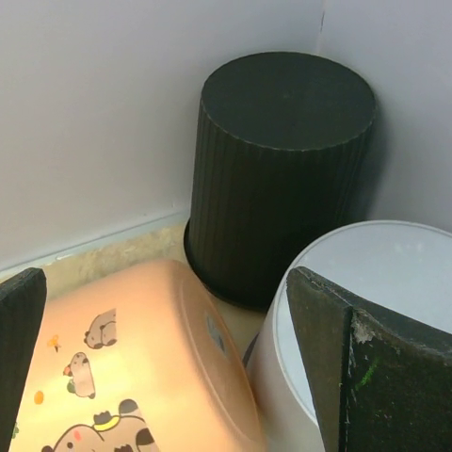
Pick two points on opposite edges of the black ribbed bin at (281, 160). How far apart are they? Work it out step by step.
True size ≈ 34.0 cm
Opposite edges: (254, 310), (297, 53)
Apparent size = √((297 - 254)² + (310 - 53)²) = 261 px
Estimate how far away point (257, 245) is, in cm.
49.0
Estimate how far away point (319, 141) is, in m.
0.387
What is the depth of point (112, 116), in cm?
51.6
